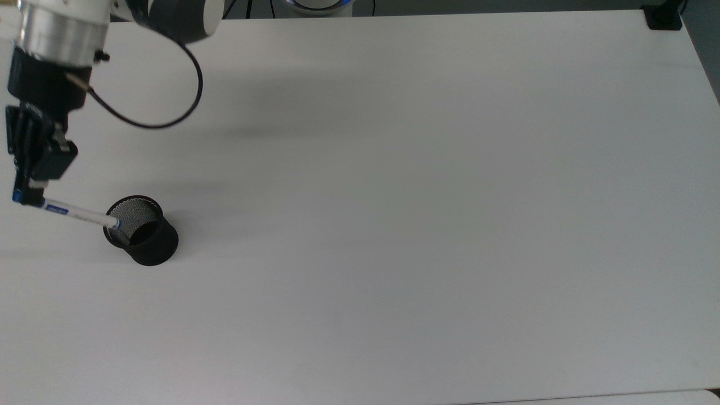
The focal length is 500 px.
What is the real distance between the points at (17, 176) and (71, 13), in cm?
20.7
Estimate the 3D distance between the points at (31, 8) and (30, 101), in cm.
9.3
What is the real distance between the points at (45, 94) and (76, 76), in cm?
3.6
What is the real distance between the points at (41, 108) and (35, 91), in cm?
2.4
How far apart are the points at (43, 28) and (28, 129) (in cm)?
11.2
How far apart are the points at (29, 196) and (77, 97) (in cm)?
12.9
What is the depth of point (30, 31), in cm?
49.7
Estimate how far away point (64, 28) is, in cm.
50.3
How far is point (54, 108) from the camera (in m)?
0.533
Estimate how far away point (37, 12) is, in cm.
49.2
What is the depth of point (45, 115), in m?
0.536
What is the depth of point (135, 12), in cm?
58.4
